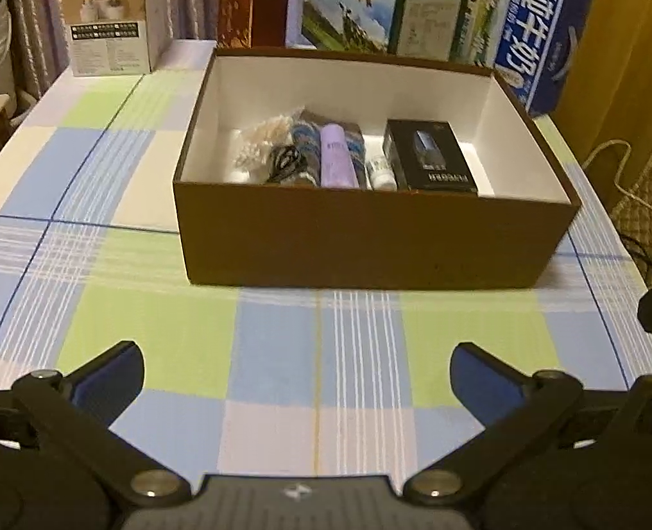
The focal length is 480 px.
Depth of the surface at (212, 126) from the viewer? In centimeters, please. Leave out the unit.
51.0
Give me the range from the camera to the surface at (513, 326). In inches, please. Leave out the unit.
16.8
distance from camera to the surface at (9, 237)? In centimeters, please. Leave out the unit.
42.5
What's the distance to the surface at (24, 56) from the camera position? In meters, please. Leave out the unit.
1.361
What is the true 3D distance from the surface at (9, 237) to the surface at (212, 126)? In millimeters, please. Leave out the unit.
257
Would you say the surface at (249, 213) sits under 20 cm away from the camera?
no
